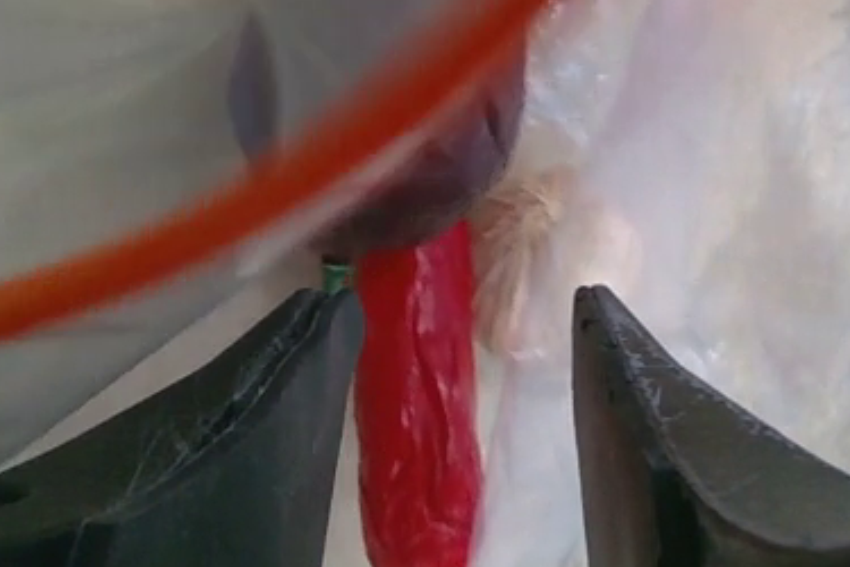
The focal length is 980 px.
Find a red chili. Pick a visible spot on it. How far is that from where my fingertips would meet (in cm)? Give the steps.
Where the fingertips would meet: at (459, 304), depth: about 14.8 cm
Red chili: at (418, 409), depth: about 19.1 cm
Forward = object depth - fingertip depth = 19.1 - 14.8 = 4.3 cm
Right of the fingertips: about -1.0 cm
Down from the fingertips: about 2.8 cm
Distance = sqrt(forward^2 + right^2 + down^2) = sqrt(4.3^2 + (-1.0)^2 + 2.8^2) = 5.2 cm
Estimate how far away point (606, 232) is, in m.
0.287
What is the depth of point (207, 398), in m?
0.097
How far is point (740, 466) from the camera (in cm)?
8.0
